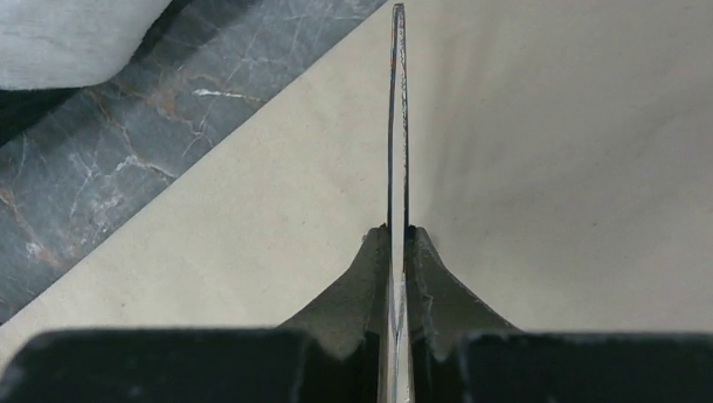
### Let me know whether the surface at (222, 243) is farther from the camera than 9 cm.
yep

### If I'm looking through this camera, how far away is the surface at (87, 19)?
14 cm

### Determine whether the surface at (217, 160) is positioned farther from the camera than the surface at (18, 54).
yep

### In this picture, how far from the camera is the surface at (595, 262)?
16 cm

### In this picture, how far from the camera is the surface at (330, 50)?
16 cm

### Give an estimate of the distance between the surface at (330, 50) and the surface at (87, 19).
7 cm

### For this image, is the surface at (642, 143) less than 20 cm away from the camera?
yep

